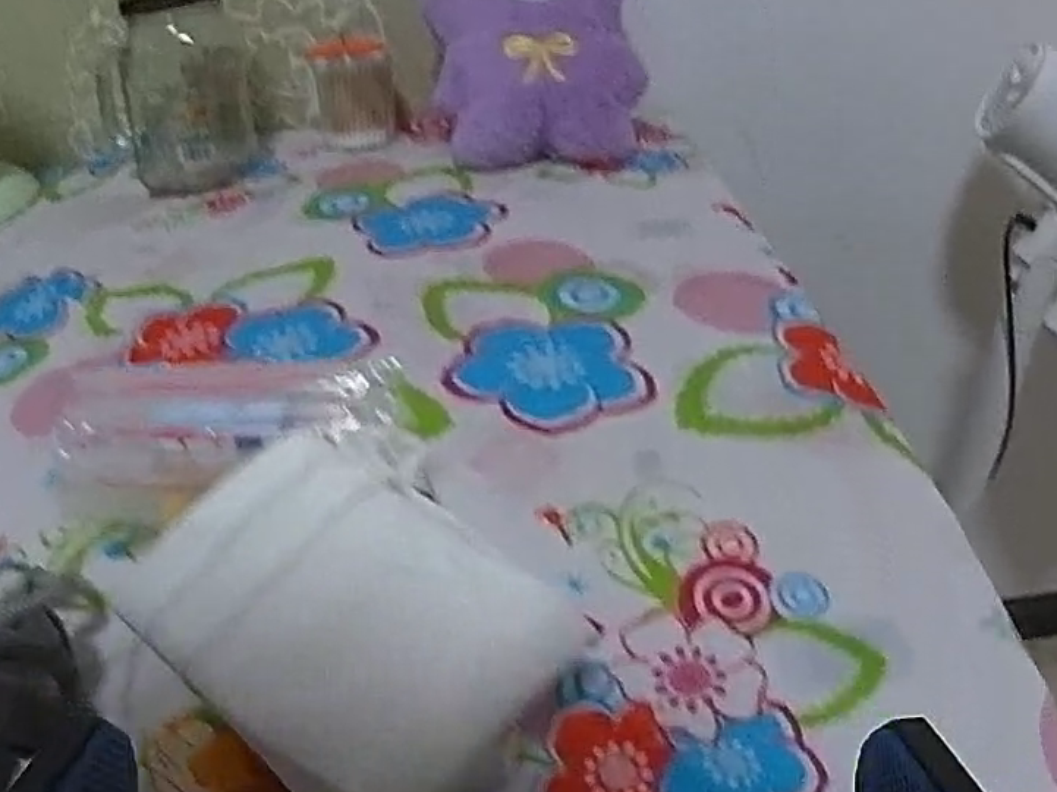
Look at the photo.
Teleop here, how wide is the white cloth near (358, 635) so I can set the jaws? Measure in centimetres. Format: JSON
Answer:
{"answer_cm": 6.5}
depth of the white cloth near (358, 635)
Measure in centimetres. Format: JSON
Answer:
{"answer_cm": 18.0}
